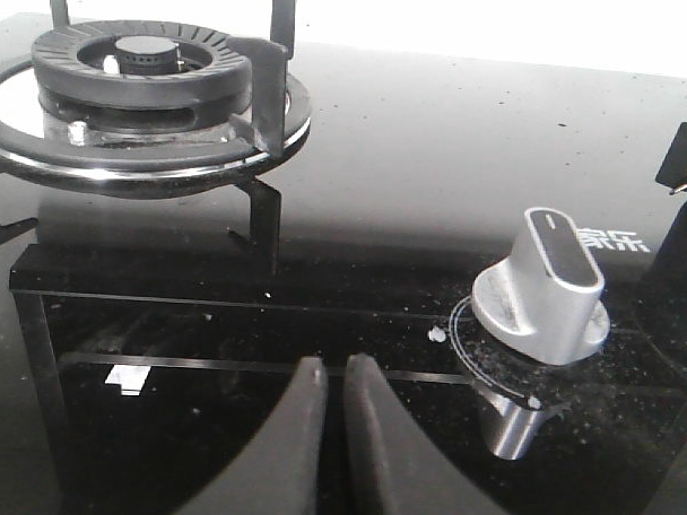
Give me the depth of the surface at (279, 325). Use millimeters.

187

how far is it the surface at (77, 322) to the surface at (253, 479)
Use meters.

0.13

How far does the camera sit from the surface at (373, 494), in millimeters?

70

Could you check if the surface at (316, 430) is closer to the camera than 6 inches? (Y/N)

Y.

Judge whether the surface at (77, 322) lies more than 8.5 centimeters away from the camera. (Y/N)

Y.

